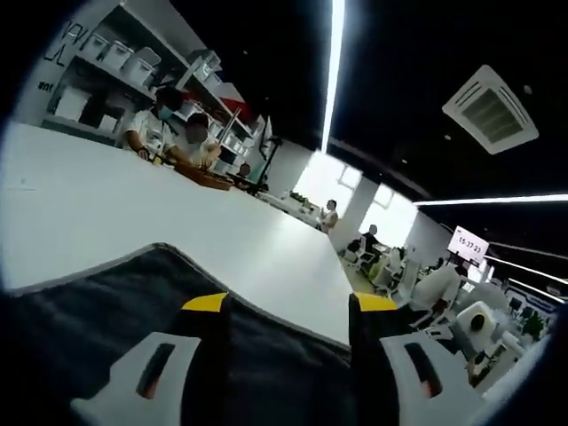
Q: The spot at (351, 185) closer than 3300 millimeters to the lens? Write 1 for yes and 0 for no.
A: 0
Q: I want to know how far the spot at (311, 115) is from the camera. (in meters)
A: Roughly 3.780 meters.
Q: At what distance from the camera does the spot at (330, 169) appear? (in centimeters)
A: Estimated at 534.8 centimeters.
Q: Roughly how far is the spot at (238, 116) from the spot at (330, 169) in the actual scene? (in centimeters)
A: Estimated: 300.7 centimeters.
